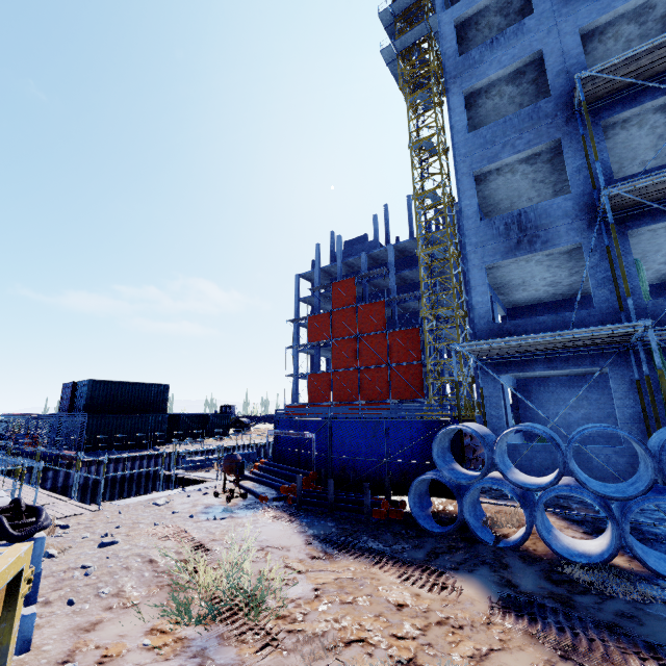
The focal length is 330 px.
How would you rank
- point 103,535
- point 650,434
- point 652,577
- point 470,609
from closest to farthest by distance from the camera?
point 470,609 → point 652,577 → point 103,535 → point 650,434

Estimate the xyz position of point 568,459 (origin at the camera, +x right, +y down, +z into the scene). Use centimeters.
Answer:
(429, 230, 606)

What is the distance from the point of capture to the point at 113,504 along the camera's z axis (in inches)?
385

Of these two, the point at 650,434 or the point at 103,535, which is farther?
the point at 650,434

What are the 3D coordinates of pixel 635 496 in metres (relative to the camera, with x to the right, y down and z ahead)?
(5.00, 2.71, 5.51)

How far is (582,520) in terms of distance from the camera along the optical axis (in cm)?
743

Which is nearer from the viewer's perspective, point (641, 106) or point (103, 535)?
point (103, 535)

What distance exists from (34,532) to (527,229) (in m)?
14.2

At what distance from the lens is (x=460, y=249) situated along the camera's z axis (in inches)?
1644

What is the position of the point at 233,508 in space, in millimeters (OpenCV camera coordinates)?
(-2751, 4854, 9219)

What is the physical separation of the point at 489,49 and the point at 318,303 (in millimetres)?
36637

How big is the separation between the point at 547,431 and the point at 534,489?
118 cm

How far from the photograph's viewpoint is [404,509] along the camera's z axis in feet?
26.6

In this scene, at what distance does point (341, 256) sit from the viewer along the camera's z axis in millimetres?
48031

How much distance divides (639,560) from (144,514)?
10.5 meters

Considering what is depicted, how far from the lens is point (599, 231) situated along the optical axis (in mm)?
10391

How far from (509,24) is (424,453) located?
65.2 ft

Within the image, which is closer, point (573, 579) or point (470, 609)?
point (470, 609)

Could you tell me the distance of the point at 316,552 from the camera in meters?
6.58

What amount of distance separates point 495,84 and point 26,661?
20.6 m

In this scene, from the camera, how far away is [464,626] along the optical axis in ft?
13.7

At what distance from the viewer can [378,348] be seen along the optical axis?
3909cm

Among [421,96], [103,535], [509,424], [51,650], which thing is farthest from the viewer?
[421,96]
